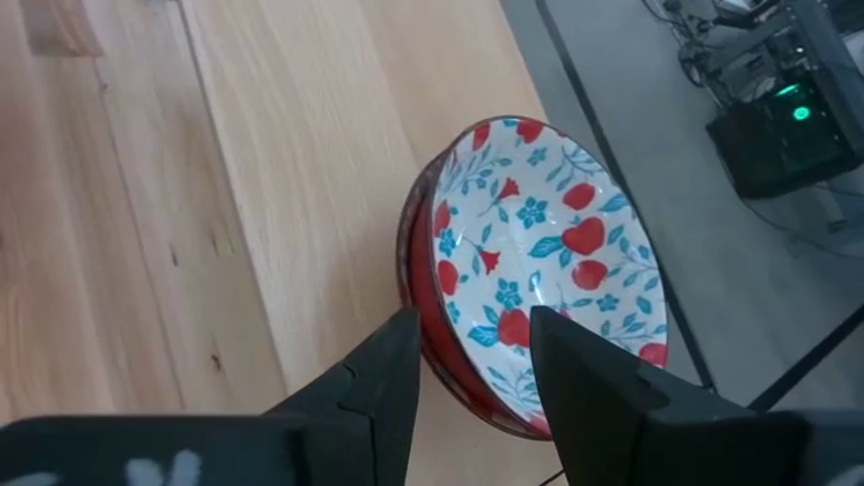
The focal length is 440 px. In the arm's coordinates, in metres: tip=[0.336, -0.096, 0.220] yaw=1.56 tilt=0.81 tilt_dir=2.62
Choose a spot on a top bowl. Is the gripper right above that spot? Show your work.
Top bowl: at (542, 243)
Where the gripper would land: (293, 366)
Offset right in the image ≈ 0.081 m
Offset up in the image ≈ 0.053 m
Image right, in the arm's axes = (cos(yaw), sin(yaw)) = (cos(1.56), sin(1.56)) = (0.011, 1.000)
Image up, in the arm's axes = (-sin(yaw), cos(yaw)) = (-1.000, 0.011)
Move = offset right × image right + offset up × image up = 0.081 × (0.011, 1.000) + 0.053 × (-1.000, 0.011) = (-0.052, 0.082) m
Target = tip + move = (0.336, -0.096) + (-0.052, 0.082) = (0.284, -0.014) m
Length of the move = √((-0.052)² + 0.082²) = 0.097 m
Lined up (within 0.02 m)? 0.097 ≥ 0.02, so no
